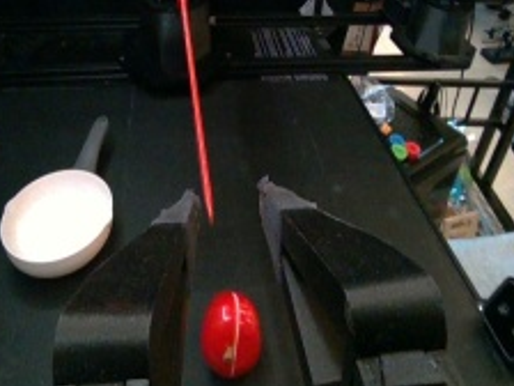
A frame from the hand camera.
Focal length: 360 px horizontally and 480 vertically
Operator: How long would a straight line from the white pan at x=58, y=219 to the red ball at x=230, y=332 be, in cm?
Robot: ~24.2 cm
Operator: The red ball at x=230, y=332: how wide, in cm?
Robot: About 5.3 cm, judging by the image.
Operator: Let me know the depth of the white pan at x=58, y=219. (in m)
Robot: 0.422 m from the camera.
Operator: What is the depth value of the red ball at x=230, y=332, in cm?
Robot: Around 29.6 cm.
